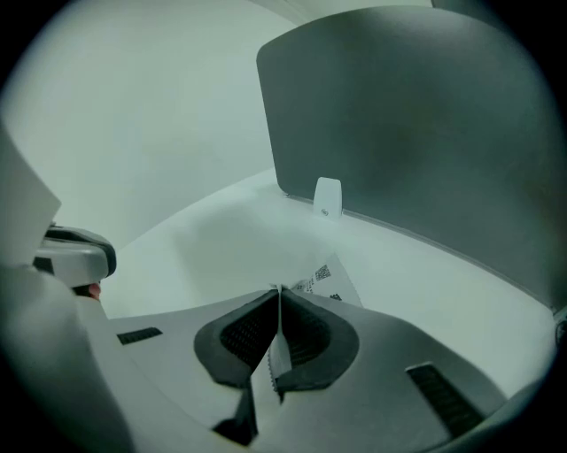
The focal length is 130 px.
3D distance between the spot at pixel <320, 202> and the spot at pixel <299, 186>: 0.04 m.
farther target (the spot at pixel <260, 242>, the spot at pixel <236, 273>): The spot at pixel <260, 242>.
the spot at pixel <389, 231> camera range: 0.15 m.
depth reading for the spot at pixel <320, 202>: 0.19 m.
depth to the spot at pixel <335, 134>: 0.13 m.
